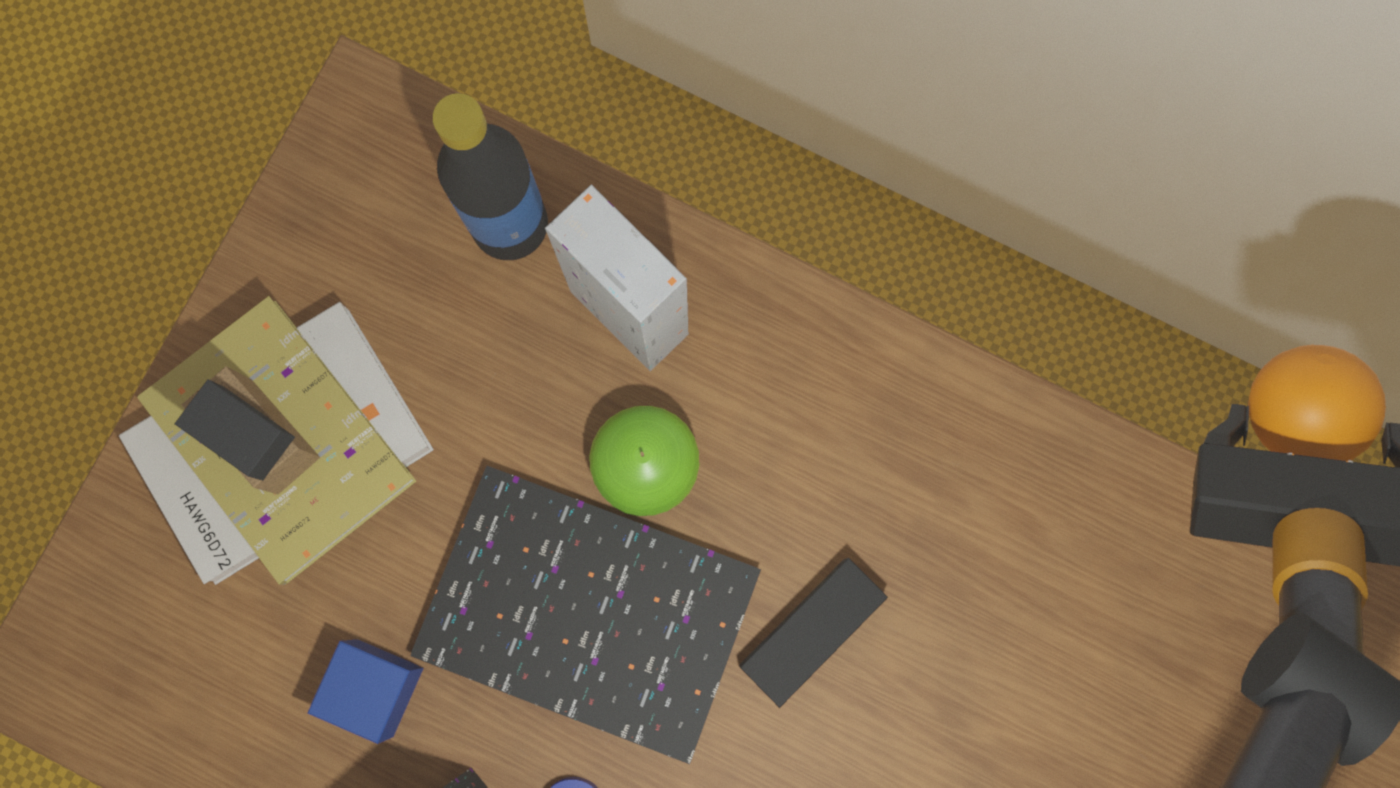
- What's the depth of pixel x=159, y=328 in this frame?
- Around 178.4 centimeters.
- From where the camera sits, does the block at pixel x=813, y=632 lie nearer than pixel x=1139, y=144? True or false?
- True.
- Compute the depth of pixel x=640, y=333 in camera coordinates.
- 90.8 centimeters or so.
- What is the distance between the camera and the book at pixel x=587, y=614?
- Around 99.8 centimeters.
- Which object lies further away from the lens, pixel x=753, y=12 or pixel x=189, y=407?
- Pixel x=753, y=12 is the farther one.
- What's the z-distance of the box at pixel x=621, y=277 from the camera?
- Somewhere near 87.0 centimeters.
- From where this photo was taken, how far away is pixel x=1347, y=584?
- The depth is 76.7 centimeters.
